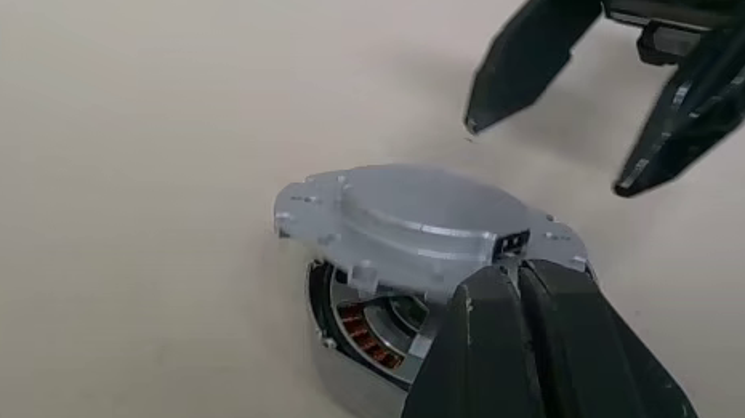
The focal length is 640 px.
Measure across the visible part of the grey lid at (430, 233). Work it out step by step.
Physical size ≈ 8.2 cm
Opposite edges: (274, 219), (584, 247)
Apparent size = sqrt((584 - 274)^2 + (247 - 219)^2) = 311 px
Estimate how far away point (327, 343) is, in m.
0.16
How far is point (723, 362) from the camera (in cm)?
20.7
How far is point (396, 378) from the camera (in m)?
0.15
